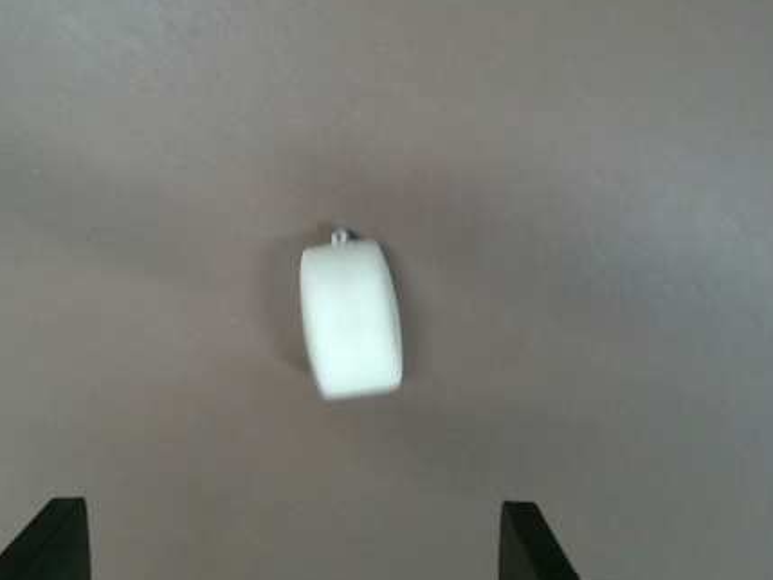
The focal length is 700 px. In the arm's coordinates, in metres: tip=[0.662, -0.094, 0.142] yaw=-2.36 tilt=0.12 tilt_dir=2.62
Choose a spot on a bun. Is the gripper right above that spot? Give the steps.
Bun: pixel (352, 321)
Going straight down, the gripper lands at: (303, 351)
Gap right in the picture: about 0.020 m
Gap up in the picture: about 0.024 m
Picture right, in the arm's axes = (cos(yaw), sin(yaw)) = (cos(-2.36), sin(-2.36)) = (-0.710, -0.704)
Picture up, in the arm's axes = (-sin(yaw), cos(yaw)) = (0.704, -0.710)
Move = gap right * picture right + gap up * picture up = 0.020 * (-0.710, -0.704) + 0.024 * (0.704, -0.710) = (0.003, -0.031) m
Goal = tip + move = (0.662, -0.094) + (0.003, -0.031) = (0.665, -0.125) m
Length of the move = sqrt(0.003^2 + (-0.031)^2) = 0.031 m
Lined up (within 0.02 m)? 0.031 >= 0.02, so no
